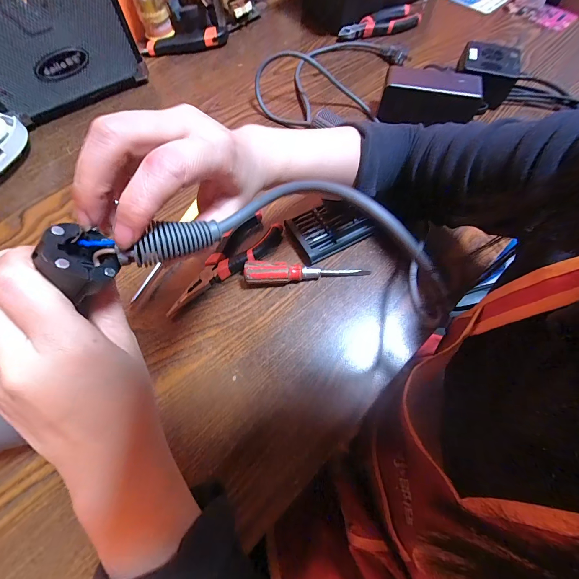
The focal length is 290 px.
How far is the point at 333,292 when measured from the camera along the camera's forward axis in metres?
0.332

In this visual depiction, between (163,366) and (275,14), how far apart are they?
632 millimetres

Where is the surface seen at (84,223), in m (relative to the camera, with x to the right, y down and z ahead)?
(-0.094, -0.031, 0.135)

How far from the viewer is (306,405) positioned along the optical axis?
282mm

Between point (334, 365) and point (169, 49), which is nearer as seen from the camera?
point (334, 365)

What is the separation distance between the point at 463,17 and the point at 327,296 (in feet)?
1.926

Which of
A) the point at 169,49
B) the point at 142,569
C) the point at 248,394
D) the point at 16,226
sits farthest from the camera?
the point at 169,49

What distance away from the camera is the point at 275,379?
0.293 metres

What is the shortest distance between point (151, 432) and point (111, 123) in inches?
6.10

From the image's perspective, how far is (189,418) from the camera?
279 mm

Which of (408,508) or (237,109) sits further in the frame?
(237,109)

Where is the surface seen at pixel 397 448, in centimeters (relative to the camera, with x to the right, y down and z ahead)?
(13.1, 19.4, 35.8)

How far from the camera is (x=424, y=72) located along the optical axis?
0.413 metres

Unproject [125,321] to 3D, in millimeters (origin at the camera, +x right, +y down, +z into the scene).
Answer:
(-92, 18, 165)

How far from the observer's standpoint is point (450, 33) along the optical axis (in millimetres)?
510

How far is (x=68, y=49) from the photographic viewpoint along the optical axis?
39.2cm

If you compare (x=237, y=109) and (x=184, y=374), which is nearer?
(x=184, y=374)

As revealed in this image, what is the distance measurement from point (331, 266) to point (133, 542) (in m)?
0.284

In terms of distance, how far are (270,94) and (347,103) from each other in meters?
0.121

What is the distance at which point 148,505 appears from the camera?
0.153 meters

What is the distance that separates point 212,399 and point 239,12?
63.6cm

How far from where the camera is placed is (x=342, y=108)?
17.61 inches

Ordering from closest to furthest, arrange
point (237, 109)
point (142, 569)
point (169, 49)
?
point (142, 569) < point (237, 109) < point (169, 49)
